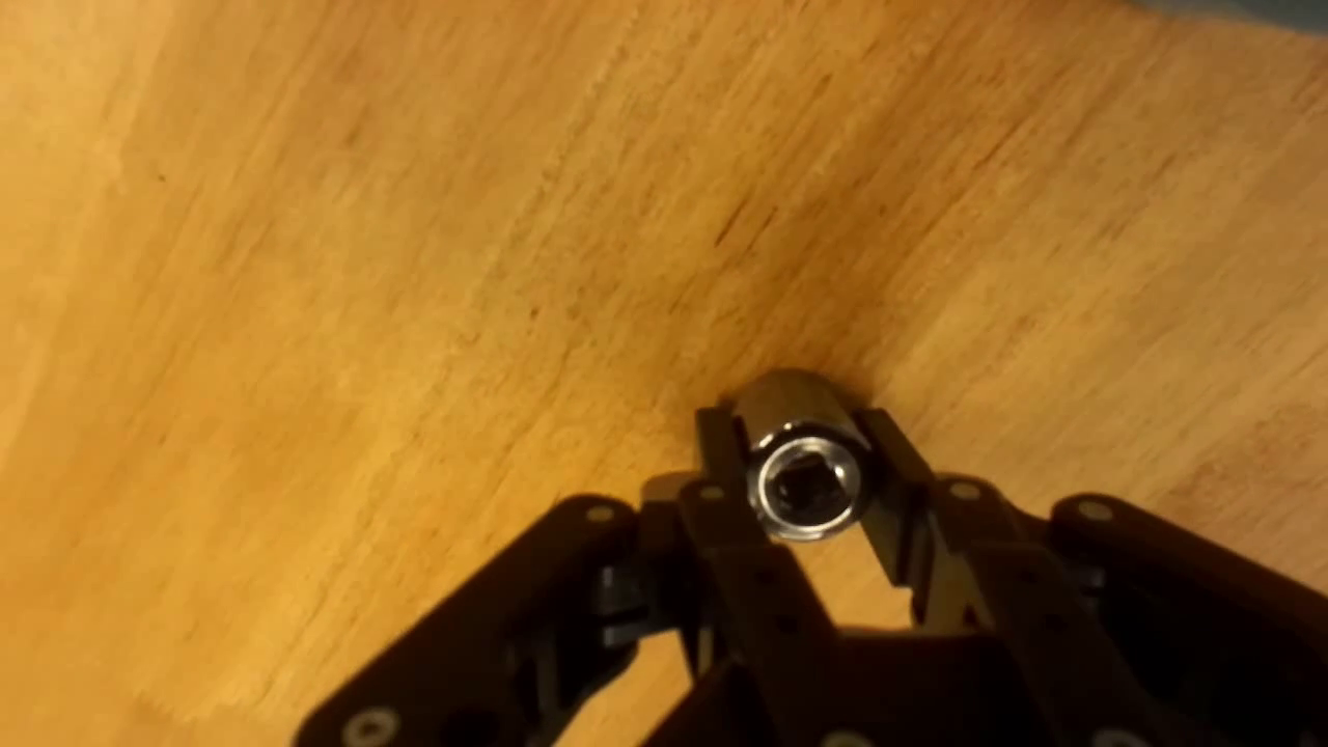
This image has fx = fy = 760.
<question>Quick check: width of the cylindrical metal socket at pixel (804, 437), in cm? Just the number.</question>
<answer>2.3</answer>
